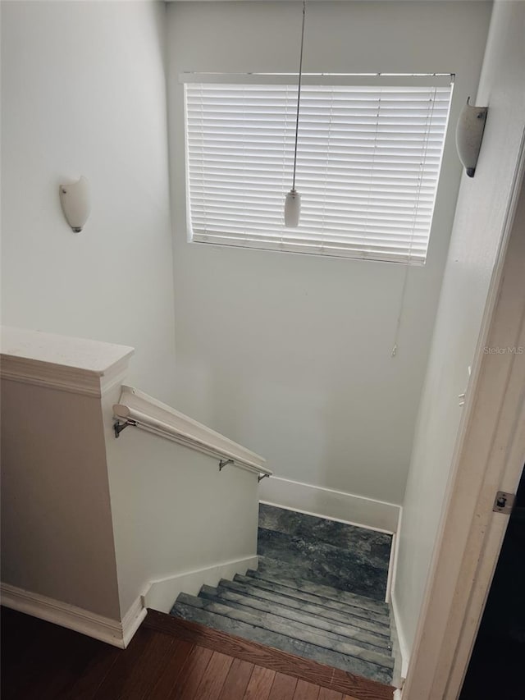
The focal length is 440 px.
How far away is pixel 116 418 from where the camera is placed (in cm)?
130

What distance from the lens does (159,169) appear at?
2.85 m

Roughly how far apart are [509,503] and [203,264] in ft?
8.23

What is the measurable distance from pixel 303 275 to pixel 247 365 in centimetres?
83

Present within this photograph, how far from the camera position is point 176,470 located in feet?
6.17

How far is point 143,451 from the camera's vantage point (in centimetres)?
155

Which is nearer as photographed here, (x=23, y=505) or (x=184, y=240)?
(x=23, y=505)

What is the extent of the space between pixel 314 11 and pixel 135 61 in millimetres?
1023

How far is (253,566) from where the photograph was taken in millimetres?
3104

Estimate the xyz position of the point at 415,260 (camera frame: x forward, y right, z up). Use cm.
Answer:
(283, 97, 57)

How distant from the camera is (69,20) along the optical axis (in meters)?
1.88

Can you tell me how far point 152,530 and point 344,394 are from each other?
187cm

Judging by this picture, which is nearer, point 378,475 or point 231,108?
point 231,108

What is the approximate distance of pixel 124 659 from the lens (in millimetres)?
1529

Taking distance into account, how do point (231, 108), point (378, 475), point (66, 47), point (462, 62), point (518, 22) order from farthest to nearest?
1. point (378, 475)
2. point (231, 108)
3. point (462, 62)
4. point (66, 47)
5. point (518, 22)

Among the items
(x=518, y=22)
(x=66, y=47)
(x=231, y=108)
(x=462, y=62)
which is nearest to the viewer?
(x=518, y=22)

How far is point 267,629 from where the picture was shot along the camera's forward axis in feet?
6.75

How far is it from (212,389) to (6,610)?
82.8 inches

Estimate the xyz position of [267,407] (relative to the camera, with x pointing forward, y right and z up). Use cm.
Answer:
(348, 4, -45)

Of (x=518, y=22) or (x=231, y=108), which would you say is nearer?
(x=518, y=22)

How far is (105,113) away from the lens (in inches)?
87.2

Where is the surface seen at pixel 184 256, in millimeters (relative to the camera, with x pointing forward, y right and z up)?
(3191, -556, 671)

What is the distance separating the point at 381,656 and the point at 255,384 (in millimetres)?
1910
